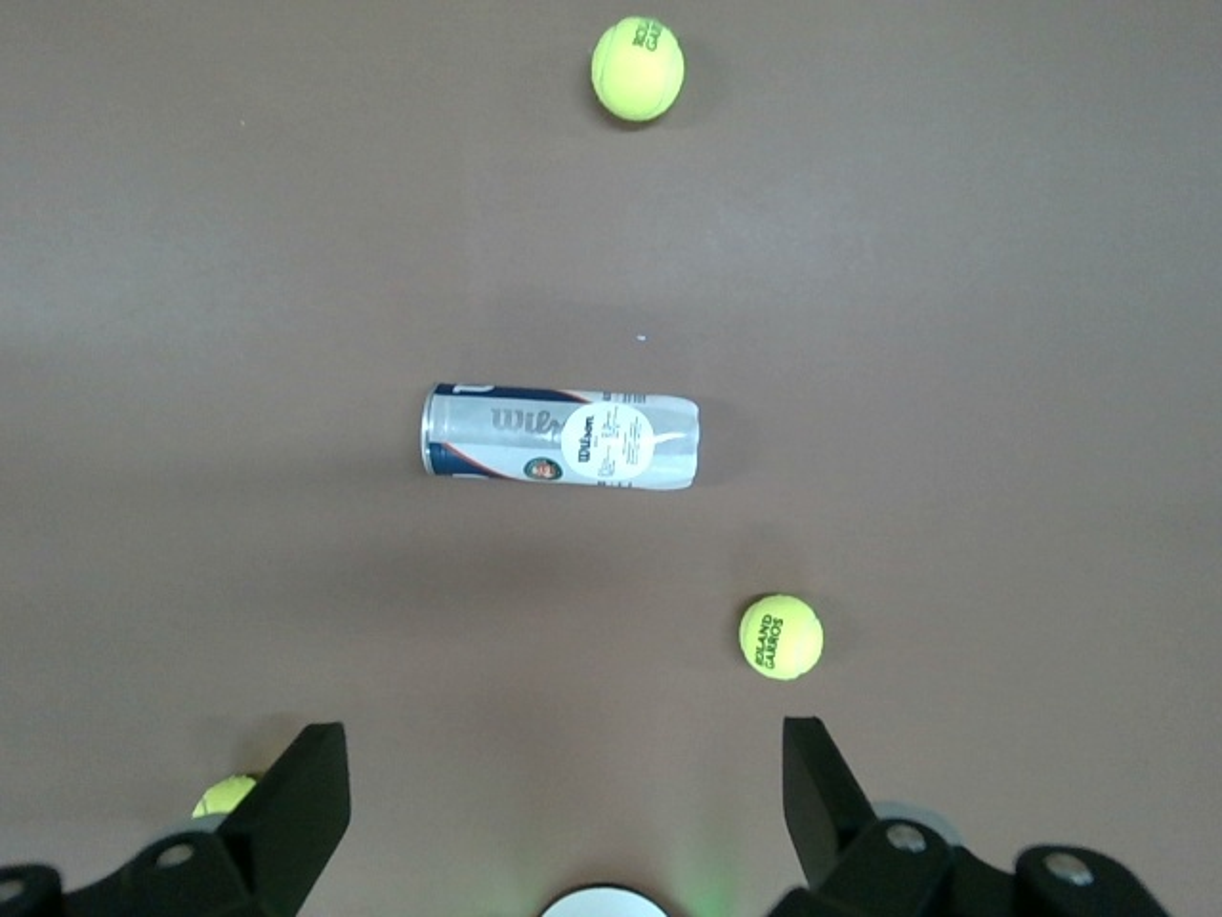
Operator: Looking at this picture, how long is the can at (482, 430)? Measure in centimetres.
Robot: 20.8 centimeters
Operator: Set the gripper width for the can at (482, 430): how wide is it? Measure in centimetres.
Robot: 7.1 centimeters
Operator: Report the depth value at the can at (482, 430). Measure in centimetres.
Robot: 56.0 centimeters
